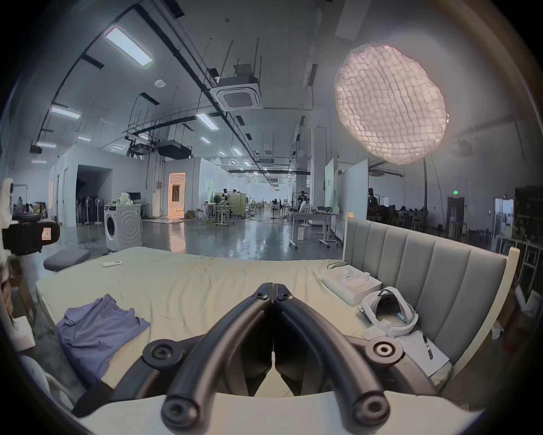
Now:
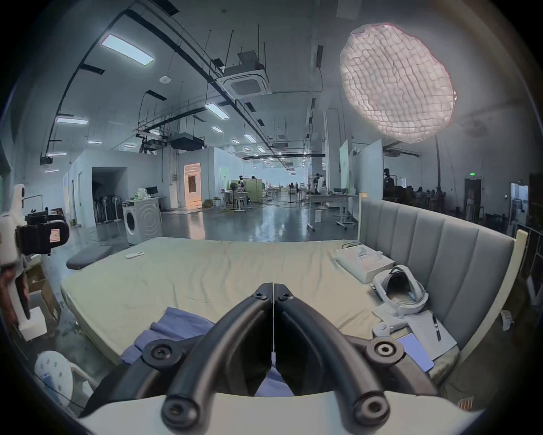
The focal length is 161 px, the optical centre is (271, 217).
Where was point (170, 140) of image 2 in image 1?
[157, 146]
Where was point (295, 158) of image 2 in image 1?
[280, 175]
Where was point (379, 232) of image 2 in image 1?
[366, 252]
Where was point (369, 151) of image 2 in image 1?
[354, 171]
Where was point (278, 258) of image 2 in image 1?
[261, 277]
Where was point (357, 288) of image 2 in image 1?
[344, 310]
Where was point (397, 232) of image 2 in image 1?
[385, 253]
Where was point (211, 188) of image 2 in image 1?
[194, 199]
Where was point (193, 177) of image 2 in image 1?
[177, 187]
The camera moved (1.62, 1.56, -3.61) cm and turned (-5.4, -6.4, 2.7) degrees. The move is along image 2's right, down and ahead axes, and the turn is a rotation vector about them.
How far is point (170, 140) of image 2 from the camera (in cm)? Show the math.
In image 1: (157, 146)
Lens distortion: too large to triangulate
Estimated depth ≈ 558.5 cm
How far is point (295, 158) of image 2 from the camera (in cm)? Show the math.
In image 1: (280, 175)
Lens distortion: small
Corrected for the turn = (280, 175) rotated by (5.4, 6.4, -2.7) degrees = (296, 157)
Shift in x = 296 - 295 = 1 px, too small to triangulate
Estimated depth ≈ 712.9 cm
